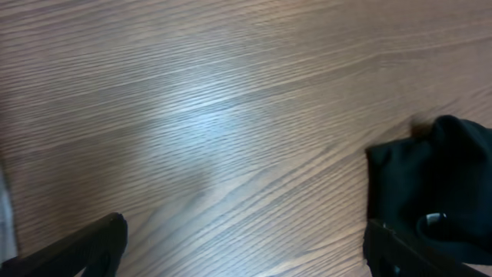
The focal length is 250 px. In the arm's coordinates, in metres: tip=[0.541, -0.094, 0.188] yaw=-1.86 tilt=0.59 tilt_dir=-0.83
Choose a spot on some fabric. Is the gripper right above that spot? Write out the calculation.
Fabric: pixel (431, 169)
Spot straight below the gripper: (188, 176)
Offset right in the picture ≈ 0.322 m
Offset up in the picture ≈ 0.004 m
Picture right, in the arm's axes = (cos(yaw), sin(yaw)) = (cos(-1.86), sin(-1.86)) = (-0.285, -0.958)
Picture up, in the arm's axes = (-sin(yaw), cos(yaw)) = (0.958, -0.285)
Move = offset right × picture right + offset up × picture up = 0.322 × (-0.285, -0.958) + 0.004 × (0.958, -0.285) = (-0.088, -0.310) m
New position = tip + move = (0.541, -0.094) + (-0.088, -0.310) = (0.453, -0.404) m
Distance to move = √((-0.088)² + (-0.310)²) = 0.322 m
Lined up (within 0.02 m)? 0.322 ≥ 0.02, so no
